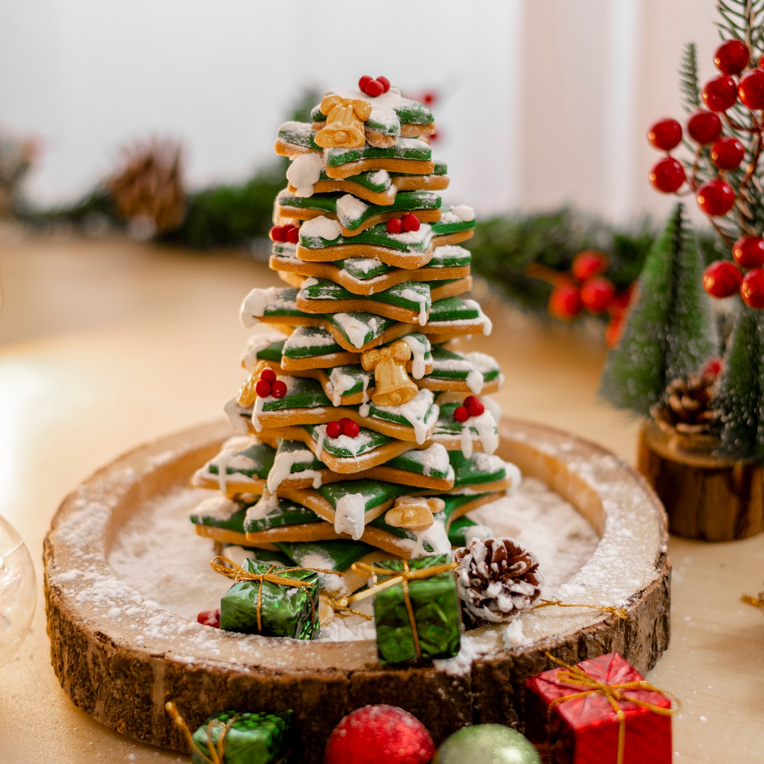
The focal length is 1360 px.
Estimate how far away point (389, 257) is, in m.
0.567
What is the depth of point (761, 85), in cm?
58.0
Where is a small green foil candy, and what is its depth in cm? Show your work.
Location: (425, 611)
Edges: (408, 663), (429, 557)
Size in the image = sqrt((429 - 408)^2 + (663 - 557)^2) = 108 px
Actual size ≈ 4.1 cm
Depth = focal length * actual size / size in the image = 1360 * 4.1 / 108 = 51.6 cm
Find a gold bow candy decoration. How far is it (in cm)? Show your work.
Location: (389, 374)
Edges: (384, 348), (397, 405)
Size in the image = sqrt((397 - 384)^2 + (405 - 348)^2) = 58 px
Actual size ≈ 2.5 cm
Depth = focal length * actual size / size in the image = 1360 * 2.5 / 58 = 58.6 cm
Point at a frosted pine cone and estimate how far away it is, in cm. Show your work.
Location: (497, 578)
Edges: (454, 557), (537, 598)
Size in the image = sqrt((537 - 454)^2 + (598 - 557)^2) = 93 px
Actual size ≈ 3.7 cm
Depth = focal length * actual size / size in the image = 1360 * 3.7 / 93 = 54.1 cm
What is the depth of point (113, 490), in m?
0.664
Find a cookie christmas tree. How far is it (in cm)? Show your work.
Location: (360, 360)
Edges: (344, 612), (383, 77)
Size in the image = sqrt((383 - 344)^2 + (612 - 77)^2) = 536 px
Actual size ≈ 23.1 cm
Depth = focal length * actual size / size in the image = 1360 * 23.1 / 536 = 58.6 cm
